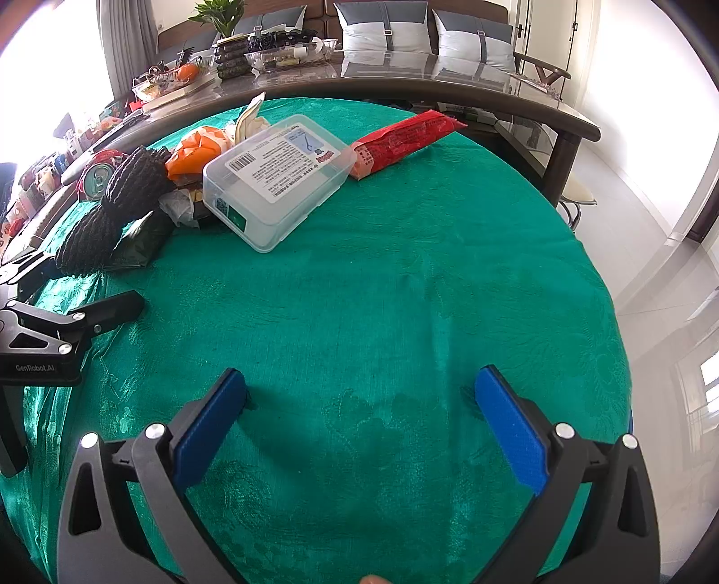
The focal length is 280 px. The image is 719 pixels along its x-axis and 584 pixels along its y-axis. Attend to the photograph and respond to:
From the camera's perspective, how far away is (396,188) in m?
0.188

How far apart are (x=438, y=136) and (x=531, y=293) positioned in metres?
0.158

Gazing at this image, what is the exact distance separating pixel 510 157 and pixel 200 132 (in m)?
0.820

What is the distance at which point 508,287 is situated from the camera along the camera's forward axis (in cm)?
13.8

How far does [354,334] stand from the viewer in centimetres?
12.4

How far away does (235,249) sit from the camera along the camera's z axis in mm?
156

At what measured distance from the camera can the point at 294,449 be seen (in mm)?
95

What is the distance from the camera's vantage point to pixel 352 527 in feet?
0.251

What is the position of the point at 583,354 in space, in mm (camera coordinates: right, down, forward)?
(124, 31, 113)

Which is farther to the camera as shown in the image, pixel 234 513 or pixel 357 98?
pixel 357 98

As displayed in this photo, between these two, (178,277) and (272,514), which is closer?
(272,514)

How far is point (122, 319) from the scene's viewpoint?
11.9 centimetres

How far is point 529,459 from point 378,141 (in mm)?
212

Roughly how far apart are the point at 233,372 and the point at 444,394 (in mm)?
86

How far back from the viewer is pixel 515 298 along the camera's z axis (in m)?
0.133

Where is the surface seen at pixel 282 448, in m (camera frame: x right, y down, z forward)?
(-0.030, 0.059, 0.094)

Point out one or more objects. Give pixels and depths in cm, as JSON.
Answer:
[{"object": "box", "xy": [274, 179], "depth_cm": 13.9}, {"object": "red packet", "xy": [404, 139], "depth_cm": 19.4}]

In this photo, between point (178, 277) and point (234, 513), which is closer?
point (234, 513)
